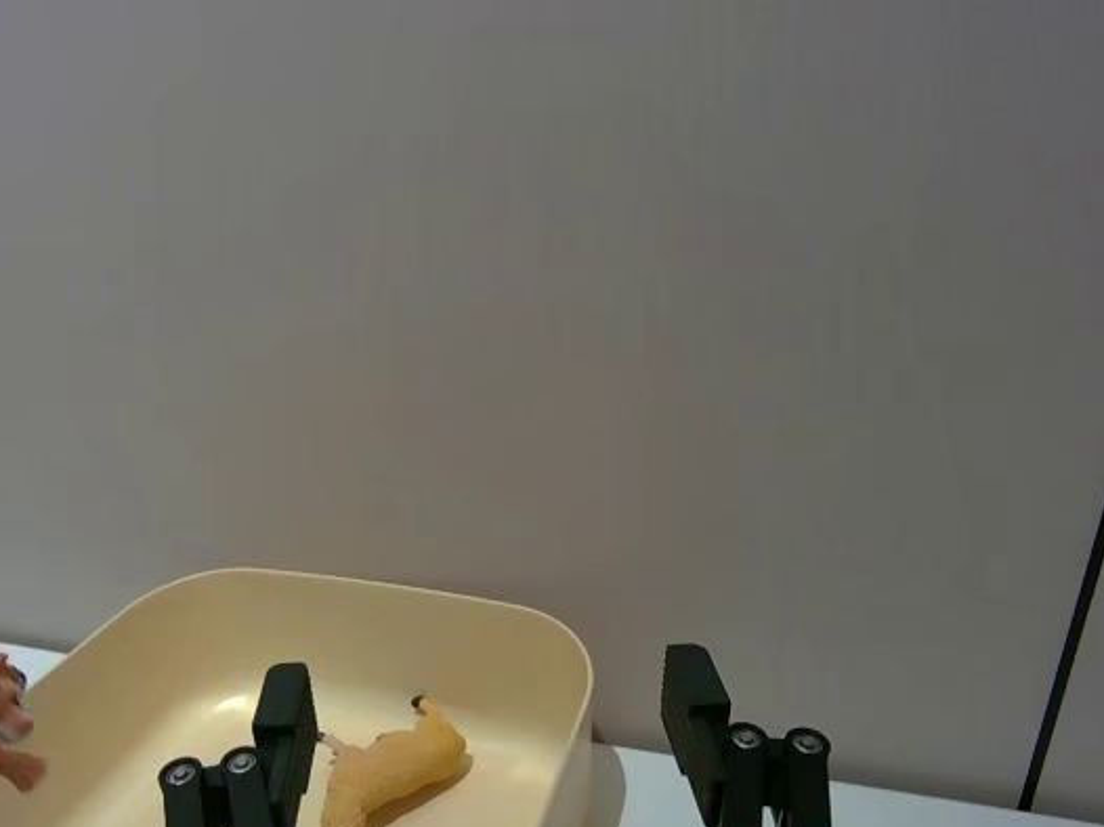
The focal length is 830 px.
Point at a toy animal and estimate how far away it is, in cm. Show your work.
Position in the image: (408, 760)
Endpoints: (321, 825), (437, 707)
Size in pixels = √((437 − 321)² + (825 − 707)²) = 165 px
Real size ≈ 8.1 cm
Distance from the camera = focal length × real size / size in pixels = 830 × 8.1 / 165 = 40.7 cm
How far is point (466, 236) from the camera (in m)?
0.306
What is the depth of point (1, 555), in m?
0.503
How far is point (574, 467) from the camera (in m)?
0.342
